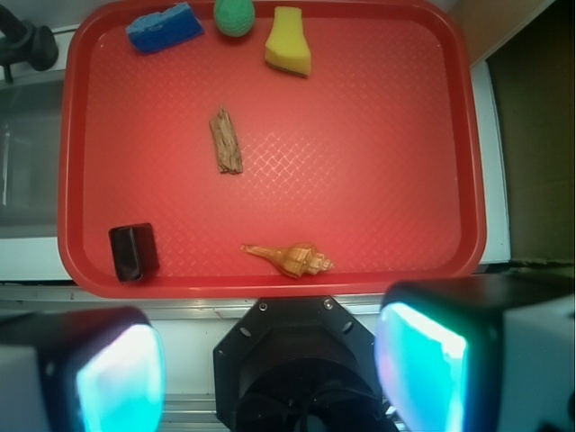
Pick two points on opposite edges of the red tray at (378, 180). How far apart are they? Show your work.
True span ≈ 40.6 cm
Edges: (61, 149), (479, 149)
Span in pixels = 479 - 61 = 418 px
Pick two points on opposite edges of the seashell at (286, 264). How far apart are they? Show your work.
True span ≈ 2.5 cm
Edges: (286, 248), (287, 276)
Span in pixels = √((287 - 286)² + (276 - 248)²) = 28 px
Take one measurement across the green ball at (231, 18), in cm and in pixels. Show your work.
True span ≈ 3.9 cm
Edges: (214, 18), (255, 18)
Span in pixels = 255 - 214 = 41 px
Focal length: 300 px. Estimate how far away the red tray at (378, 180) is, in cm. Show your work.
Distance = focal length × true span / span in pixels = 300 × 40.6 / 418 = 29.1 cm
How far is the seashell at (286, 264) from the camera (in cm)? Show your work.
Distance = focal length × true span / span in pixels = 300 × 2.5 / 28 = 26.8 cm
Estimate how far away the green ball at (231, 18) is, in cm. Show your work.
Distance = focal length × true span / span in pixels = 300 × 3.9 / 41 = 28.5 cm
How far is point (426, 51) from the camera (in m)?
0.300
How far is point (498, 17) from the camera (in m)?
0.249
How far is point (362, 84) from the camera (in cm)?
29.6
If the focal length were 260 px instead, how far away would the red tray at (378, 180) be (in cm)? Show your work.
Distance = focal length × true span / span in pixels = 260 × 40.6 / 418 = 25.3 cm
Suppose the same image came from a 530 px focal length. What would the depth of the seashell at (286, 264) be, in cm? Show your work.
Distance = focal length × true span / span in pixels = 530 × 2.5 / 28 = 47.3 cm
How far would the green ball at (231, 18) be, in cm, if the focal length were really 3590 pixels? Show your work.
Distance = focal length × true span / span in pixels = 3590 × 3.9 / 41 = 341.5 cm
